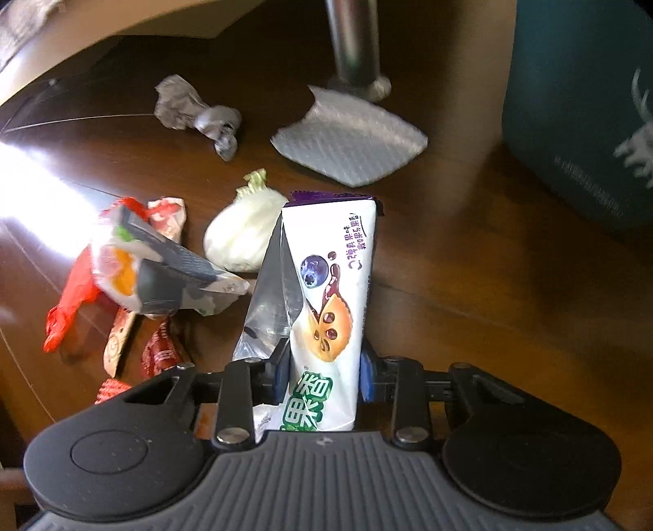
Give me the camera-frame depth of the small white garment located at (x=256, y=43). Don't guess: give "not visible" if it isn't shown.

not visible

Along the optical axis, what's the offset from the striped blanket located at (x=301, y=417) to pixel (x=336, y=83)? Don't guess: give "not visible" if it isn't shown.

not visible

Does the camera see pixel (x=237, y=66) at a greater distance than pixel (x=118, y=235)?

Yes.

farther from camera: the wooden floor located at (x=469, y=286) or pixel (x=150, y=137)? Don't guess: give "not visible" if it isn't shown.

Between the wooden floor located at (x=469, y=286) and pixel (x=150, y=137), the object deeper in the scene is pixel (x=150, y=137).

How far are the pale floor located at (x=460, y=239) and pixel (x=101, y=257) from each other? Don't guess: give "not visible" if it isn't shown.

not visible

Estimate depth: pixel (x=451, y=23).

Along the camera's viewing axis, pixel (x=451, y=23) is 37.5 centimetres out.

